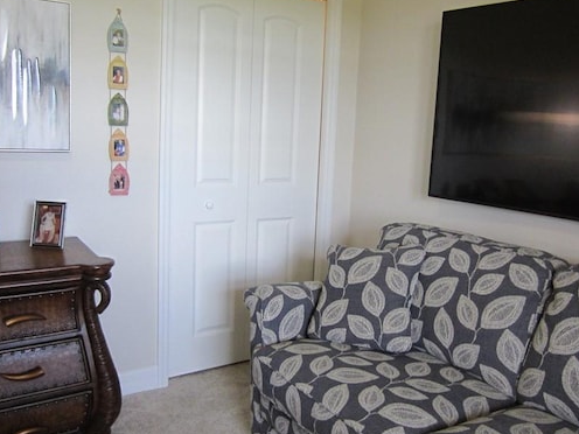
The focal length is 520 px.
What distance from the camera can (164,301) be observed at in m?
2.69

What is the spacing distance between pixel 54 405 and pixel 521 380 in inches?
64.9

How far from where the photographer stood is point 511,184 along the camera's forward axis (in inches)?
86.7

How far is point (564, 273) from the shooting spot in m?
1.87

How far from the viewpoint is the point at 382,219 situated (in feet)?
9.83

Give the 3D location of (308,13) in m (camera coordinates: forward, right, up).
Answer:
(2.93, 0.11, 1.16)

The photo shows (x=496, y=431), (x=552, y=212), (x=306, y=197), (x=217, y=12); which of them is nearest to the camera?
(x=496, y=431)

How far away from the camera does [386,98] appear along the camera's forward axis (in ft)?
9.54

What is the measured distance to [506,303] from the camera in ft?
6.20

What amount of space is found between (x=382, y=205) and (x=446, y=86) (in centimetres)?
80

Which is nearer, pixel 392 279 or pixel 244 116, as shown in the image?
pixel 392 279

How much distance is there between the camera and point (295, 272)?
3.16m

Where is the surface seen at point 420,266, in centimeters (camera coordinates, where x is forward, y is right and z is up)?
(218, 54, -20)

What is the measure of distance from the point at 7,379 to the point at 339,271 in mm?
1292

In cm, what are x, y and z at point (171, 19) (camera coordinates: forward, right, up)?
(249, -57, 95)

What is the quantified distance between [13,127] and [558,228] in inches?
89.9

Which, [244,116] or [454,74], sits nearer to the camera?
[454,74]

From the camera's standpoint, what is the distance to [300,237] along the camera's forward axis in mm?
3147

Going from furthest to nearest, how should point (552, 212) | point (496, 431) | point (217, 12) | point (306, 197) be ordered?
point (306, 197) > point (217, 12) > point (552, 212) > point (496, 431)

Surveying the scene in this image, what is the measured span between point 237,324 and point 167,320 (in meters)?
0.43

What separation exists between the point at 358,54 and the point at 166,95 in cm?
122

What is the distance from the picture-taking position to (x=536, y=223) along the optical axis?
221cm

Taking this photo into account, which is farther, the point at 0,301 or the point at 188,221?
the point at 188,221
